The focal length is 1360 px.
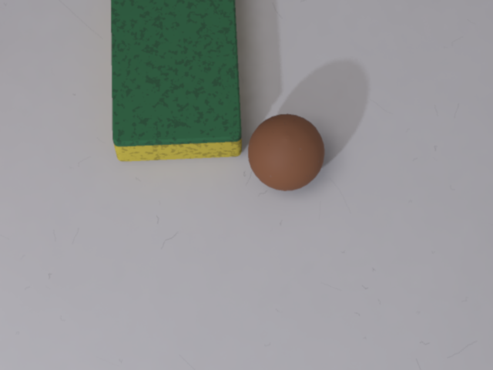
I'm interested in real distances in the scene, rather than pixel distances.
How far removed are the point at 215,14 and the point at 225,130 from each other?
67 millimetres

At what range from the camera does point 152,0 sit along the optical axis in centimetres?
72.5

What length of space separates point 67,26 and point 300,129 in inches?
6.04

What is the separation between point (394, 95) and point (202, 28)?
11.0 cm

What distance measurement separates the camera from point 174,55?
0.713m

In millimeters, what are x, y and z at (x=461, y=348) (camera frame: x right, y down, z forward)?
(108, 82, 685)

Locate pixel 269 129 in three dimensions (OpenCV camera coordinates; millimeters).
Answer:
(12, -28, 687)

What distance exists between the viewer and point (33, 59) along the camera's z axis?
74.3 cm

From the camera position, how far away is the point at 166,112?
2.301 ft

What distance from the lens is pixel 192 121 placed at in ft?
2.295

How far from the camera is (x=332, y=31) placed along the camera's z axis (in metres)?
0.748

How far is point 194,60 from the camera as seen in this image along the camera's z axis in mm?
712

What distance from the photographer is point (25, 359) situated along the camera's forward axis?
683mm

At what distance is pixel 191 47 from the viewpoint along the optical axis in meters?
0.715

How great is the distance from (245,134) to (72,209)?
3.94 inches

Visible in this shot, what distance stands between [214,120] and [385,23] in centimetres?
12.0

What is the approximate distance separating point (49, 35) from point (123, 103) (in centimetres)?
7.5

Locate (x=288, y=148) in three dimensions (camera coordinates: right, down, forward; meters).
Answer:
(0.021, -0.018, 0.681)
